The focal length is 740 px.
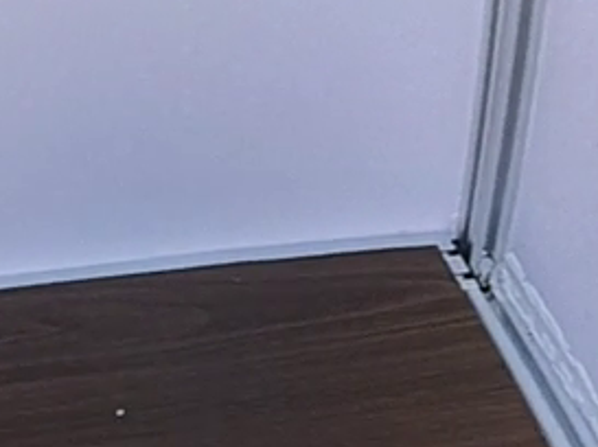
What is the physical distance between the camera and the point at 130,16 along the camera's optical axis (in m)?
0.434

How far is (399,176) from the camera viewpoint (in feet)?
1.725

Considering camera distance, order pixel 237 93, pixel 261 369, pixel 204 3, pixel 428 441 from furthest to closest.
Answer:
pixel 237 93 → pixel 204 3 → pixel 261 369 → pixel 428 441

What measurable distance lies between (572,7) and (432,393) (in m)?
0.251

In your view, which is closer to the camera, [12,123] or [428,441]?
[428,441]

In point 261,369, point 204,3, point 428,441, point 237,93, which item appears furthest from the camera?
point 237,93

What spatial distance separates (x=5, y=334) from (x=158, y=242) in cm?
12.7

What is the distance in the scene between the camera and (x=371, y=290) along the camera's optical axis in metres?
0.471

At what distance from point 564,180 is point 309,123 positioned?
0.170 meters

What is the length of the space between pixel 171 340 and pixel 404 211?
203 millimetres

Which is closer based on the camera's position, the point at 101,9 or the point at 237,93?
the point at 101,9

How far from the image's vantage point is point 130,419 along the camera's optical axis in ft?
1.218

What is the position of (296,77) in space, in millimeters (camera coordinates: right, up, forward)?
(-1, 94, 475)

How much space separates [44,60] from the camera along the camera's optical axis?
17.13 inches

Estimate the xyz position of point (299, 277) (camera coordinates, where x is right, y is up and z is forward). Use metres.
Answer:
(0.000, -0.035, 0.482)

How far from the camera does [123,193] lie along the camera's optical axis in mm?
488

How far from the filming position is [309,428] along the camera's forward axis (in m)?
0.368

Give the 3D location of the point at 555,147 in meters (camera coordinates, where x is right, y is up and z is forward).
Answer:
(0.168, 0.053, 0.470)

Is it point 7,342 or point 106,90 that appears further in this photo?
point 106,90

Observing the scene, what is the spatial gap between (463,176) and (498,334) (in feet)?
0.466

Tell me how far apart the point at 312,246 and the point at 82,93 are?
19.0cm

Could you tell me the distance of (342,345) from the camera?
0.425m

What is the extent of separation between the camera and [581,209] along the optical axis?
17.38 inches
